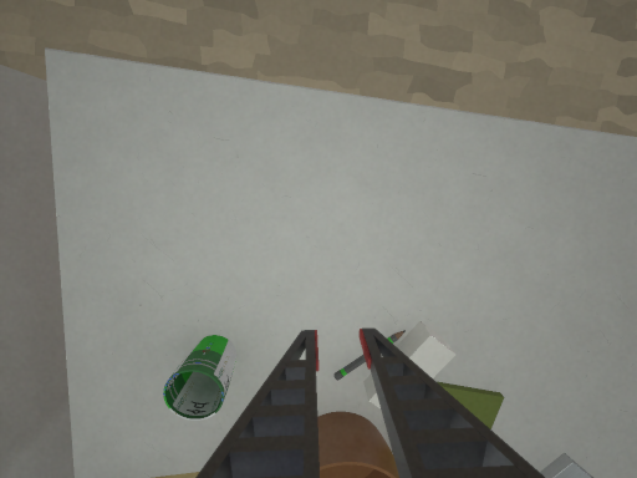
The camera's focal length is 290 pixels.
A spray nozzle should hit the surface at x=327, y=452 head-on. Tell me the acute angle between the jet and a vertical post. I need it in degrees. 88
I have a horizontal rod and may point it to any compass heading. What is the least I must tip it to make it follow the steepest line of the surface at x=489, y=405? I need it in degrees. 0
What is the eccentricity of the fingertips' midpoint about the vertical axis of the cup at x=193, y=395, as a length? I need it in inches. 7.3
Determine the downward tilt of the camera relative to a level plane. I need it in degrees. 77
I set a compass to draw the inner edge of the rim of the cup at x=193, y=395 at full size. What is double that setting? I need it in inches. 2.0
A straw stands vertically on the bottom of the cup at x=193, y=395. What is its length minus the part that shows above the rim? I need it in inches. 2.4
